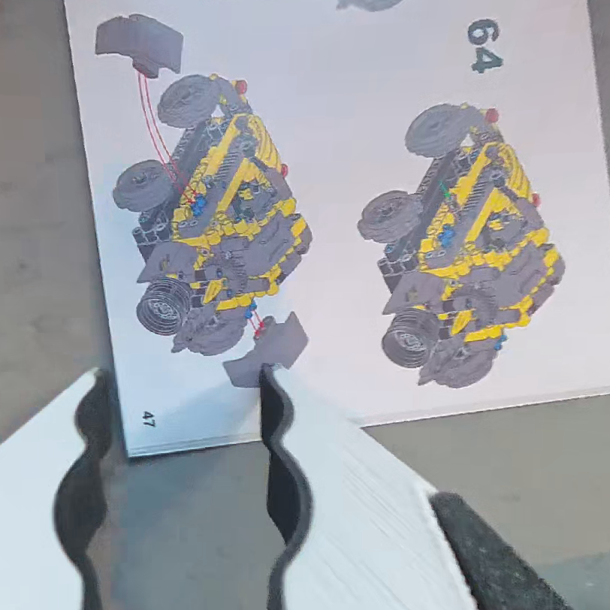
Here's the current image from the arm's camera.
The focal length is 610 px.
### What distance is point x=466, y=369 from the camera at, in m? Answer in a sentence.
I'd estimate 0.163 m.

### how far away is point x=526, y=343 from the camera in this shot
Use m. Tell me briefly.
Depth: 0.166 m.

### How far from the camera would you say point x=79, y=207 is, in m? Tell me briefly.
Approximately 0.156 m.

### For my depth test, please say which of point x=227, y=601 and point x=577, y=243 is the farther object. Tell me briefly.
Probably point x=577, y=243.

